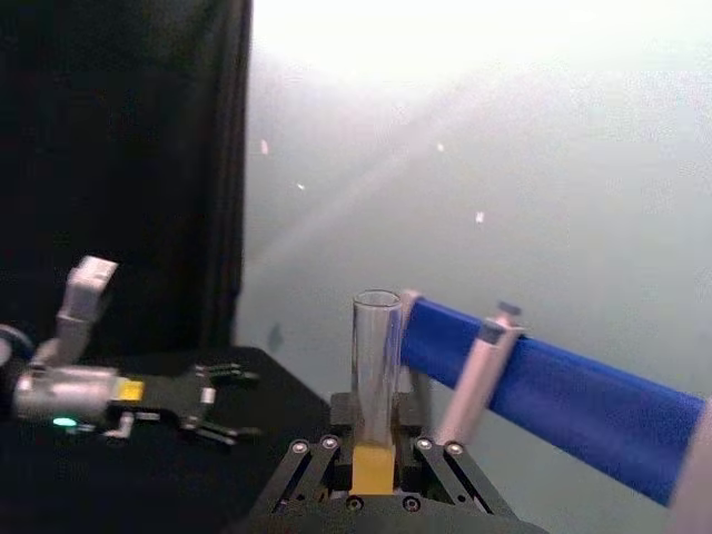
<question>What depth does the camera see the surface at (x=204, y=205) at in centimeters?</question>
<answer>103.3cm</answer>
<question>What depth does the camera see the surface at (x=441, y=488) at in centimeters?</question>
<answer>12.0cm</answer>
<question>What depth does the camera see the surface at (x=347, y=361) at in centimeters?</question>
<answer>74.3cm</answer>
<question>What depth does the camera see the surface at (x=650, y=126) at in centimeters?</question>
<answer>37.8cm</answer>
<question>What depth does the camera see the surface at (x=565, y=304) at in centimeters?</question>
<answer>44.0cm</answer>
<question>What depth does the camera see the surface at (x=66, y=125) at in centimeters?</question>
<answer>84.7cm</answer>
